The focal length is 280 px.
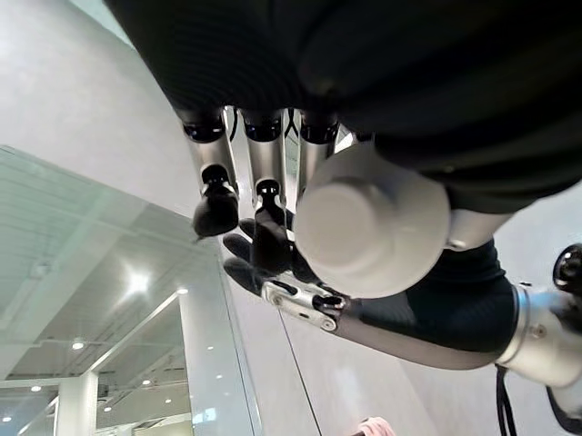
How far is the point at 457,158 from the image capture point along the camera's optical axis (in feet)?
0.198

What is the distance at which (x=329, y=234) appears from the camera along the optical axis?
102 mm

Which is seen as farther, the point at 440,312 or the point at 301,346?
the point at 301,346

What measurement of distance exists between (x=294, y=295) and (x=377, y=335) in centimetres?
5.8

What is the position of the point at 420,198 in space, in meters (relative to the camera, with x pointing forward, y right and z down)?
(0.086, 0.037, -0.011)

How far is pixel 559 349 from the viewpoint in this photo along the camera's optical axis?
145 mm

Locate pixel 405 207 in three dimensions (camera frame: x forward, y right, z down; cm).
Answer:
(8.8, 3.3, -0.9)

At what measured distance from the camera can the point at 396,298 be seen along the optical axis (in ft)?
0.590

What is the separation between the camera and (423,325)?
16.7 cm

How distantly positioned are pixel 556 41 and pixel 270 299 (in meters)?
0.181

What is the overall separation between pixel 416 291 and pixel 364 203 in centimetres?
10.7

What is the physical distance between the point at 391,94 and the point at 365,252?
0.169 feet

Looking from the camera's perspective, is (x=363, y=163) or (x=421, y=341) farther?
(x=421, y=341)

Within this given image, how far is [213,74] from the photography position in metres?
0.067

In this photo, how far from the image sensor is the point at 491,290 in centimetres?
15.8

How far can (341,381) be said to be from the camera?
1057 millimetres

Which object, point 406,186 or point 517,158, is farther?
point 406,186
